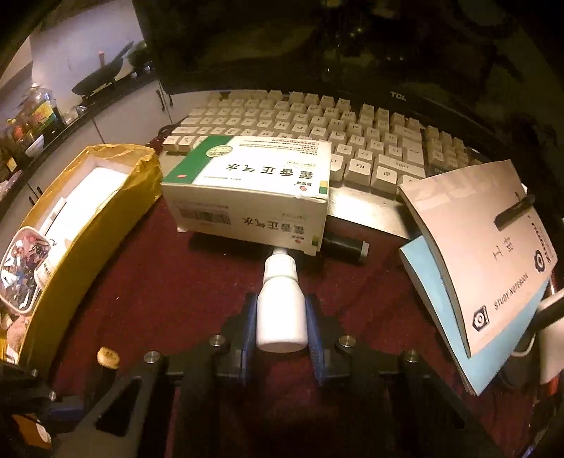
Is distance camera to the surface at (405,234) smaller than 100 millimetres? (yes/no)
No

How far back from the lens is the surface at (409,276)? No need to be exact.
Around 131 millimetres

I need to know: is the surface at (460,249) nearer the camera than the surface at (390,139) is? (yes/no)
Yes

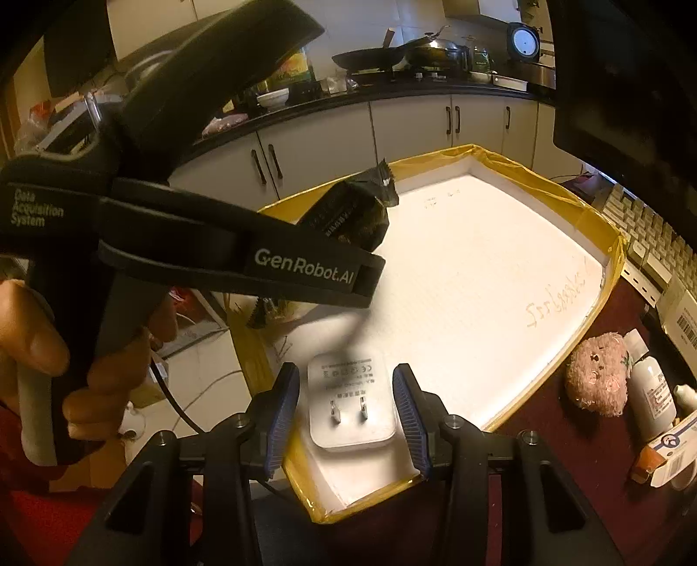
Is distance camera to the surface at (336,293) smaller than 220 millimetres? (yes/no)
Yes

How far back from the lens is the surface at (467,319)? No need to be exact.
Around 166 millimetres

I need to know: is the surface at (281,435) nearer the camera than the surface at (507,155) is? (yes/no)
Yes

